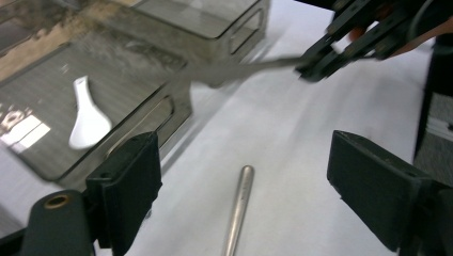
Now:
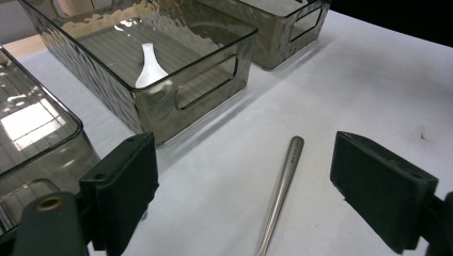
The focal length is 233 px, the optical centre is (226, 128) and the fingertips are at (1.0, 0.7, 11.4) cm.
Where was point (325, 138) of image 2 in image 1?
[276, 161]
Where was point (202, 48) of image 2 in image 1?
[140, 74]
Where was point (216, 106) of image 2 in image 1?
[163, 143]
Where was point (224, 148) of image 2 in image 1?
[174, 194]
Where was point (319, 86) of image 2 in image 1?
[269, 98]
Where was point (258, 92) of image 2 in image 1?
[205, 117]
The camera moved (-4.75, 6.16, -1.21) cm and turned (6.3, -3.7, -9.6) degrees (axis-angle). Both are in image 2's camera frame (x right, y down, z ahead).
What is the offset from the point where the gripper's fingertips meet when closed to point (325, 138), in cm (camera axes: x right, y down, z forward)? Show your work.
In image 1: (276, 161)
Lens distortion: small
With the camera's turn undone = (276, 161) rotated by (-6.3, 3.7, 9.6) degrees = (285, 198)
Shift in y = 198 − 138 = 60 px
Pixels from centre = 198 − 128 = 70 px
Depth = (focal length × move down − pixels from centre × move ahead) / shift = (233 × 6.16 − 70 × (-1.21)) / 60 = (1435.28 − (-84.7)) / 60 = 1519.98 / 60 = 25.3 cm
Right of the camera = (x − centre x) × depth / focal length = (325 − 226) × 25.3 / 233 = 10.7 cm
Down from the camera = (y − centre y) × depth / focal length = (138 − 128) × 25.3 / 233 = 1.1 cm
Offset = (right, down, depth) − fingertips = (10.7, 1.1, 25.3) − (1.0, 0.7, 11.4) = (9.7, 0.4, 13.9) cm
Between the fingers? no
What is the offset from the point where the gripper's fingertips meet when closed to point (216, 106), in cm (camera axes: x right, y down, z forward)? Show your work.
In image 1: (163, 143)
Lens distortion: small
With the camera's turn undone = (163, 143) rotated by (-6.3, 3.7, 9.6) degrees = (175, 159)
Shift in y = 159 − 106 = 53 px
Pixels from centre = 159 − 128 = 31 px
Depth = (focal length × move down − pixels from centre × move ahead) / shift = (233 × 6.16 − 31 × (-1.21)) / 53 = (1435.28 − (-37.51)) / 53 = 1472.79 / 53 = 27.8 cm
Right of the camera = (x − centre x) × depth / focal length = (216 − 226) × 27.8 / 233 = -1.2 cm
Down from the camera = (y − centre y) × depth / focal length = (106 − 128) × 27.8 / 233 = -2.6 cm
Offset = (right, down, depth) − fingertips = (-1.2, -2.6, 27.8) − (1.0, 0.7, 11.4) = (-2.2, -3.3, 16.4) cm
Between the fingers? no
